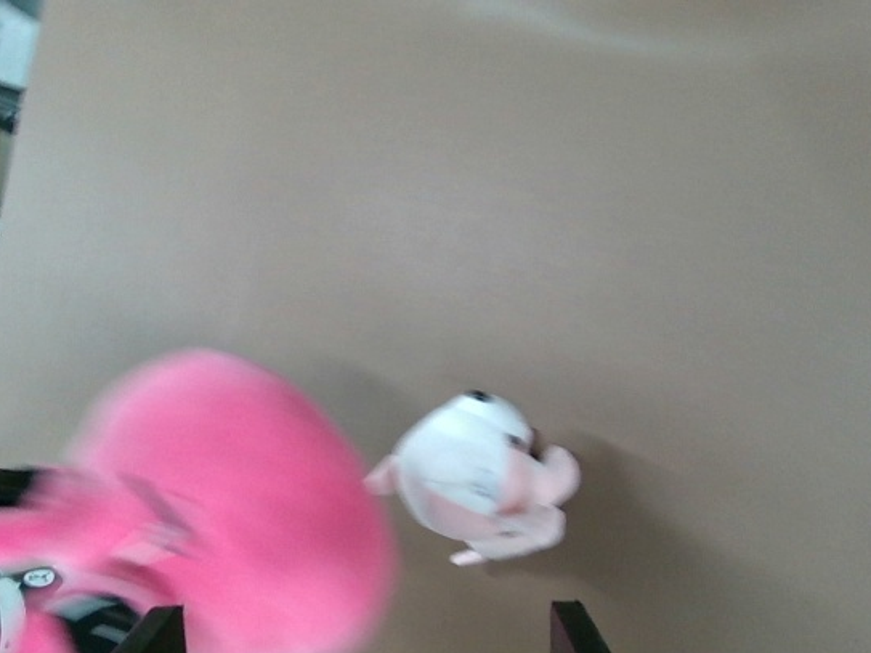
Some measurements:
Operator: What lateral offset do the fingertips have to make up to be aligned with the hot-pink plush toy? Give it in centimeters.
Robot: left: 13.3
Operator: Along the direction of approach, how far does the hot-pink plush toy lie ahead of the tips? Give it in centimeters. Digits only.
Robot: 19.2
